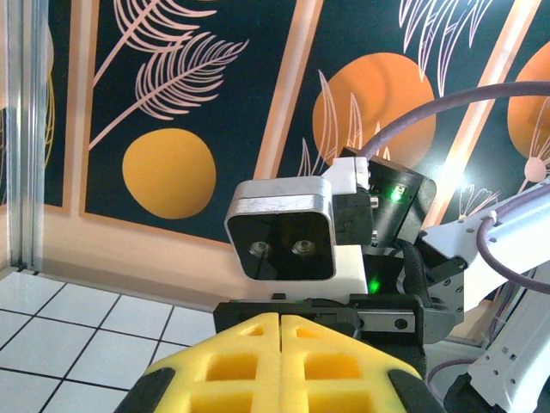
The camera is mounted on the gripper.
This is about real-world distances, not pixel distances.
What's the straight distance from the spot at pixel x=372, y=271 over to the spot at pixel x=29, y=368? Answer: approx. 48.0 centimeters
Is distance camera to the spot at pixel x=121, y=187 smaller than 100 centimeters? Answer: yes
Need depth of the spot at pixel x=421, y=144 from the camera. Answer: approx. 64.0 centimeters
